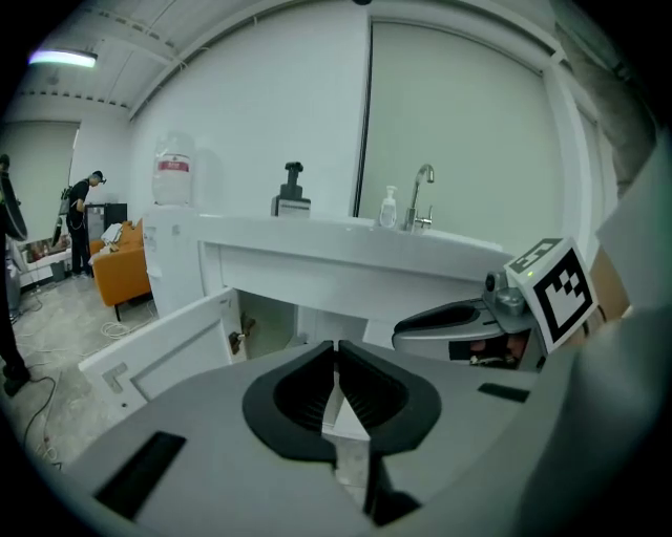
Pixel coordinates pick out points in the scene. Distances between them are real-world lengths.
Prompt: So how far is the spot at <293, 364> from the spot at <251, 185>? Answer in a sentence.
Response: The actual distance between the spot at <293, 364> and the spot at <251, 185> is close to 95.4 cm.

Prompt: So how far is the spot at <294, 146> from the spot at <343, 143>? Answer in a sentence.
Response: The actual distance between the spot at <294, 146> and the spot at <343, 143> is close to 24.8 cm.

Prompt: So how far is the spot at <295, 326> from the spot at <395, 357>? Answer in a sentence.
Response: The actual distance between the spot at <295, 326> and the spot at <395, 357> is close to 84.0 cm.

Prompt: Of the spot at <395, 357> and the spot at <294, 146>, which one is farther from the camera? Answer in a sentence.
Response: Measured from the camera, the farther of the spot at <294, 146> and the spot at <395, 357> is the spot at <294, 146>.

